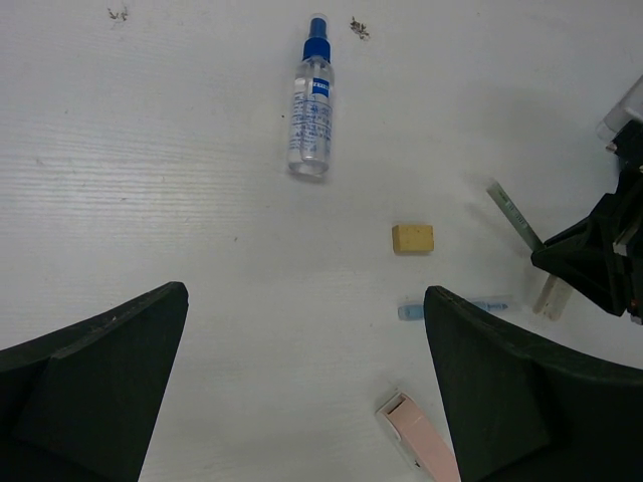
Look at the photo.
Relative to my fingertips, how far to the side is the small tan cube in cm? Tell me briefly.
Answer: For the small tan cube: 8.3 centimetres to the right.
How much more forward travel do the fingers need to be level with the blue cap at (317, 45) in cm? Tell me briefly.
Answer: Estimated 24.3 centimetres.
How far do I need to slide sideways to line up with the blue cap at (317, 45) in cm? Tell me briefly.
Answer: Should be 0.4 centimetres to the right.
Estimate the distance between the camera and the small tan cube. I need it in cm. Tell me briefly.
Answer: Maybe 32.5 centimetres.
